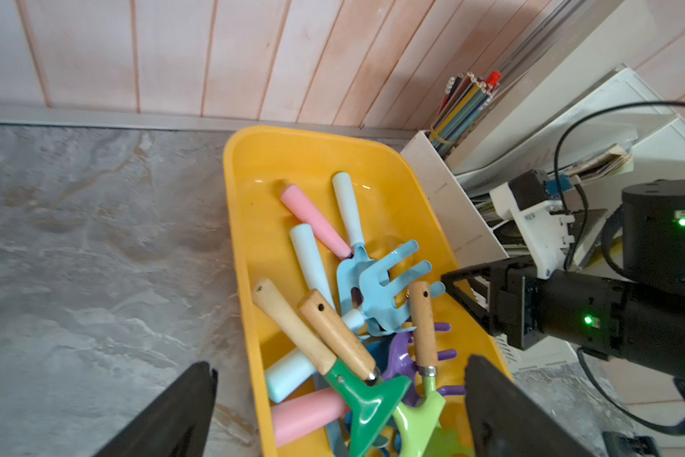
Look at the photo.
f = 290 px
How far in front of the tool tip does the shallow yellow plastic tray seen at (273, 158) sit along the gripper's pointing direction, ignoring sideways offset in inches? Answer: approximately 9.1 inches
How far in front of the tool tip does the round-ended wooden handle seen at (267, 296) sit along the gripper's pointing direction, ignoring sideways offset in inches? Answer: approximately 4.3 inches
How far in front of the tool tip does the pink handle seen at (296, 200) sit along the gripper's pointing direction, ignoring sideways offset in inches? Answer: approximately 8.5 inches
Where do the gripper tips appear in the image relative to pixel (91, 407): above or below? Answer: above
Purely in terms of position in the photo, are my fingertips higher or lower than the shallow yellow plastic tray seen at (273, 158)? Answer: lower
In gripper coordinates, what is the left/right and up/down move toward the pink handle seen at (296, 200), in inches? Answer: left: 1.8 inches, down: 1.8 inches
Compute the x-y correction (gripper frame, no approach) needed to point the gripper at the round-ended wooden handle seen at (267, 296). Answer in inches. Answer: left: 2.2 inches, down: 2.9 inches
